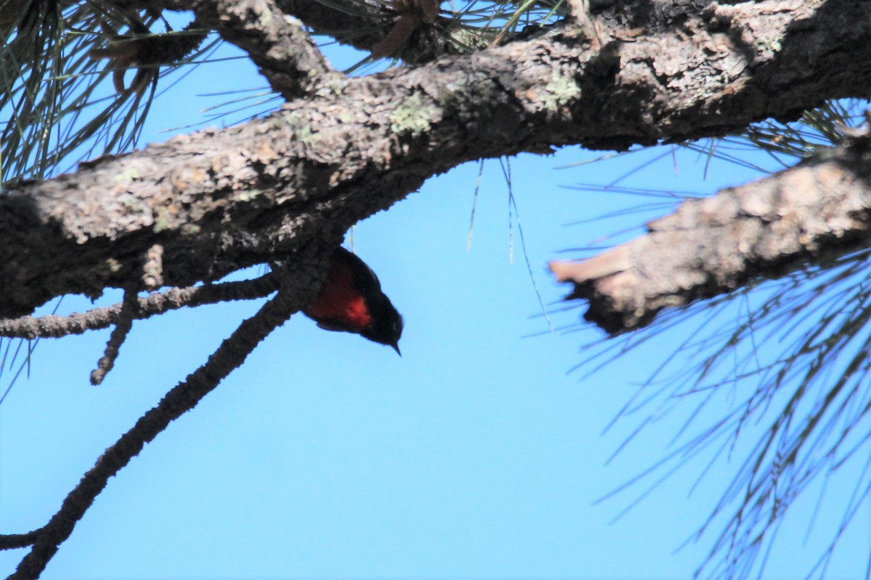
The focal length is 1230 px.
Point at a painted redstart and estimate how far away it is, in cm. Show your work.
Location: (356, 302)
Opposite edges: (327, 273), (401, 354)
Apparent size = √((401 - 327)² + (354 - 273)²) = 110 px
True size ≈ 6.5 cm
Depth = focal length · true size / apparent size = 1230 · 6.5 / 110 = 72.7 cm
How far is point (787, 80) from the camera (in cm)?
50.6
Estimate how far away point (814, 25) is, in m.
0.505
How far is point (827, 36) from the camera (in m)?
0.503
